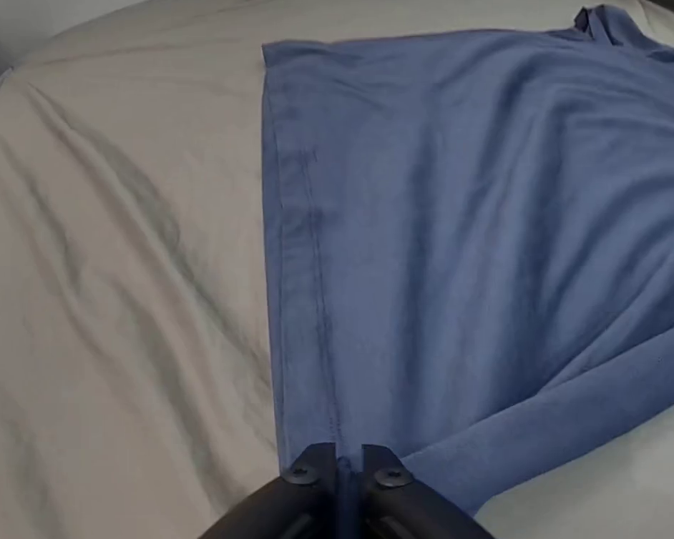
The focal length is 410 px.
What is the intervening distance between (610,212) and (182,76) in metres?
0.465

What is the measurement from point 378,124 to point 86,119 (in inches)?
13.22

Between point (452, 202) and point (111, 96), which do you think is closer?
point (452, 202)

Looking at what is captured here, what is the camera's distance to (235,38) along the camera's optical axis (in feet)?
1.723

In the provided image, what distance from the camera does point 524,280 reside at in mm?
186

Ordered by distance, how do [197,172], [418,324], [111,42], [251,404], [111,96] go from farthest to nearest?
[111,42]
[111,96]
[197,172]
[418,324]
[251,404]

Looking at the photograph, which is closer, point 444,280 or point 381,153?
point 444,280

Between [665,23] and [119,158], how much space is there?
109.9 centimetres

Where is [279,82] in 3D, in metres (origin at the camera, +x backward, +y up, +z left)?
(-0.378, 0.186, 0.059)

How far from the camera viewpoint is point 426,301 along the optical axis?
0.618ft

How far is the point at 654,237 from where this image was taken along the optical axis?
0.196 m

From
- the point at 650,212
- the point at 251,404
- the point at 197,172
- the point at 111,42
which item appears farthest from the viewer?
the point at 111,42

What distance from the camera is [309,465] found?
3.68 inches

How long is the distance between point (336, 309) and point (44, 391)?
15.6 cm

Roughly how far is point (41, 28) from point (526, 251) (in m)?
1.588

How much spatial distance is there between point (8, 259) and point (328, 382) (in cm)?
25.5

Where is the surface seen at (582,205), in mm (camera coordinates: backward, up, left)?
(-219, 40, -151)

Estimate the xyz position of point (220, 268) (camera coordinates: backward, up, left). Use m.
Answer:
(-0.213, 0.001, 0.063)

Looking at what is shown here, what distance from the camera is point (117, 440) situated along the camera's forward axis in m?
0.150

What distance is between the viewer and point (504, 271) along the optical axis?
19.0 centimetres

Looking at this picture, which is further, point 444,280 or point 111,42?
point 111,42

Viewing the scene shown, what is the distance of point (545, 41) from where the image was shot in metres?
0.431

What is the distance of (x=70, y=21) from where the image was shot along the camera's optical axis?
100.8cm
